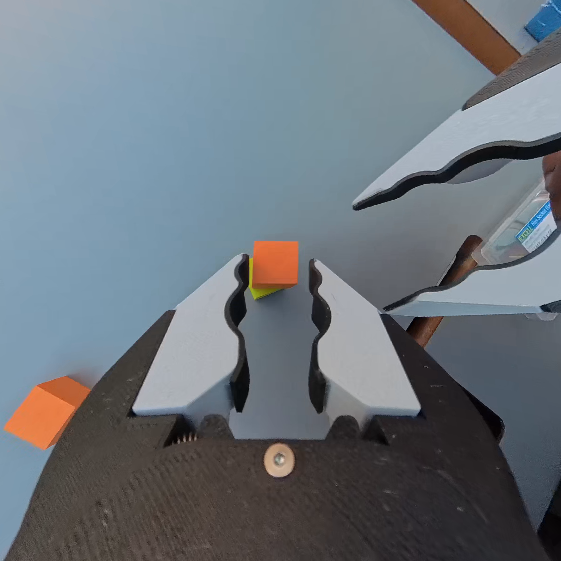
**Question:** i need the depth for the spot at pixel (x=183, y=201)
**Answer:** 19.5 cm

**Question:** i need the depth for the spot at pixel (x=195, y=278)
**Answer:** 18.8 cm

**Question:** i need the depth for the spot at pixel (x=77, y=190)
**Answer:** 18.5 cm

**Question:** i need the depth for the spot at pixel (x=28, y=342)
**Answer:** 16.7 cm

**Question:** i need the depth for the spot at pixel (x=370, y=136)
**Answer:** 22.6 cm

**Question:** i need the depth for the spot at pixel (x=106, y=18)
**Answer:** 20.6 cm

